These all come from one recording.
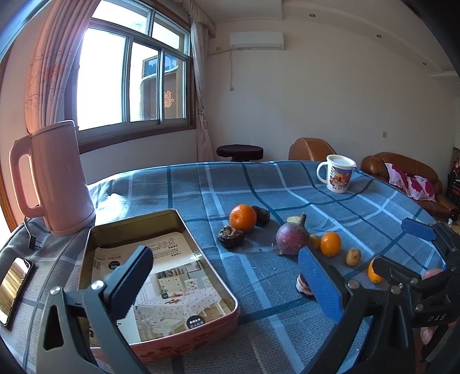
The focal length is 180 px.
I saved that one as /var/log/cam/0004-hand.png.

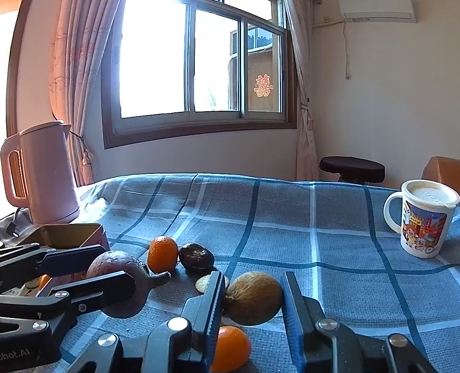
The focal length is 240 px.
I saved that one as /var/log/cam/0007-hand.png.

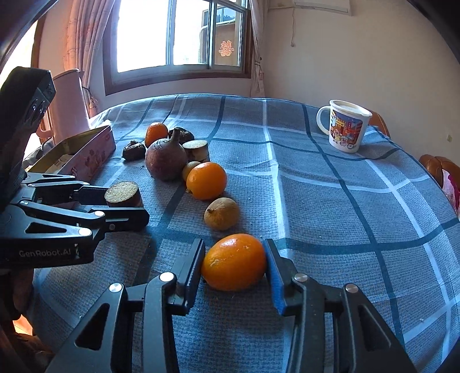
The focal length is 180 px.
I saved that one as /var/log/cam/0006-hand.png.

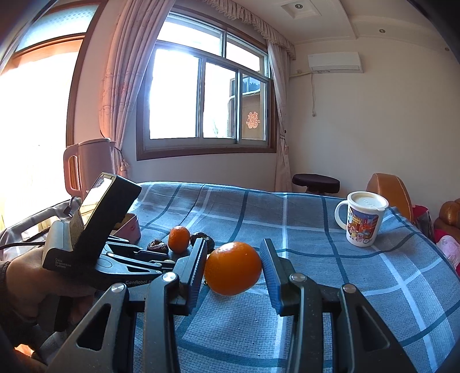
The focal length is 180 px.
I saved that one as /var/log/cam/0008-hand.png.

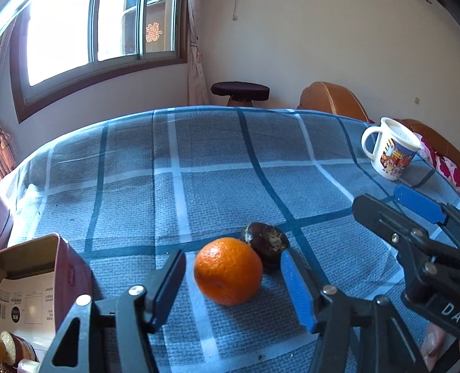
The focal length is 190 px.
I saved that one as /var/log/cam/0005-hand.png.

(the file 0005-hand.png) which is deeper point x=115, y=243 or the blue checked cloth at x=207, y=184 The blue checked cloth at x=207, y=184
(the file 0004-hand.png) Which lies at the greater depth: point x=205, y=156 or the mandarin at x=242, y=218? Point x=205, y=156
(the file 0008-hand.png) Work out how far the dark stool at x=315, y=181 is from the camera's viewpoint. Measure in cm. About 183 cm
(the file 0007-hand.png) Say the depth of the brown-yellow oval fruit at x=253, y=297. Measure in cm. About 9 cm
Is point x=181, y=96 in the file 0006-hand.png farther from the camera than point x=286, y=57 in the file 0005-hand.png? No
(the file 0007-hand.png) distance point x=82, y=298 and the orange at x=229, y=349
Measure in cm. About 10 cm
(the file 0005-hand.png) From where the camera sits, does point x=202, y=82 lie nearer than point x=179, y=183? No
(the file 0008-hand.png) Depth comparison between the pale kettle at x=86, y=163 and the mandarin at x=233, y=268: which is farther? The pale kettle
